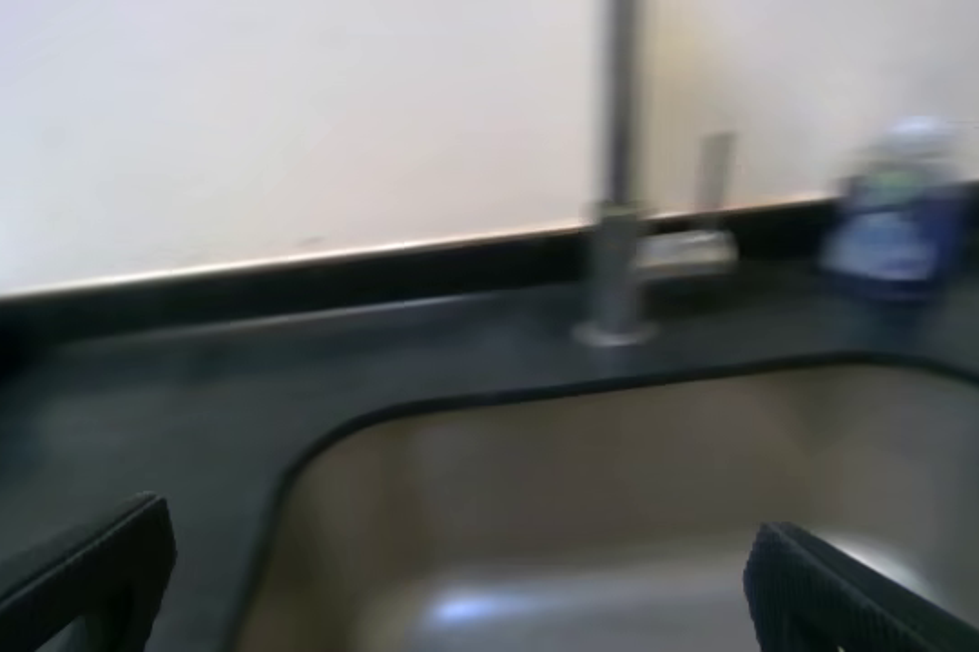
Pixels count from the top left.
Input: gripper has to go left to reach the faucet @ (633, 256)?
Output: no
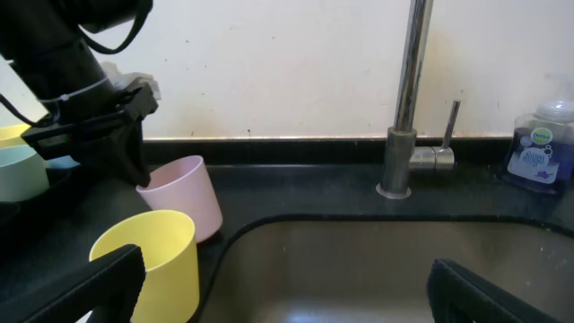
Input: gripper has to go left to reach the faucet @ (407, 157)?
Output: no
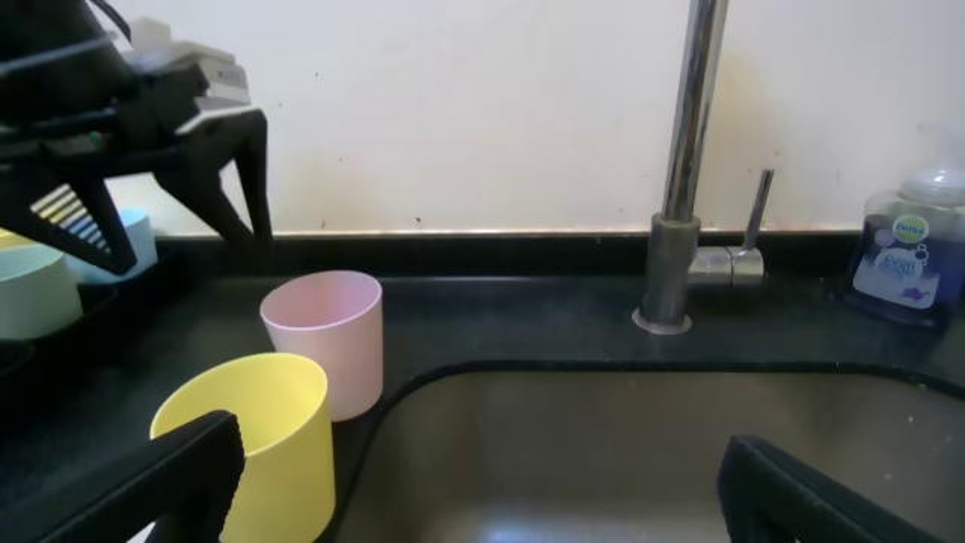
Input: gripper has to go left to reach the yellow cup @ (269, 386)?
Output: yes
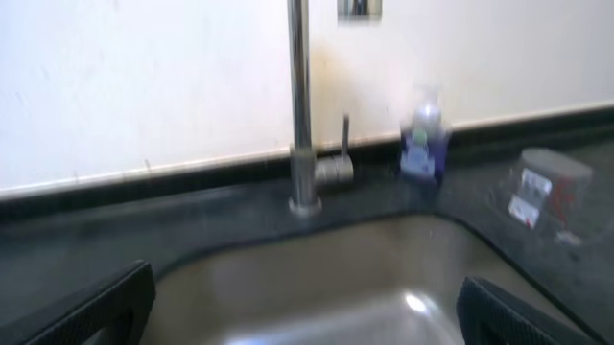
Input: gripper has to go left to reach the faucet @ (317, 172)?
Output: no
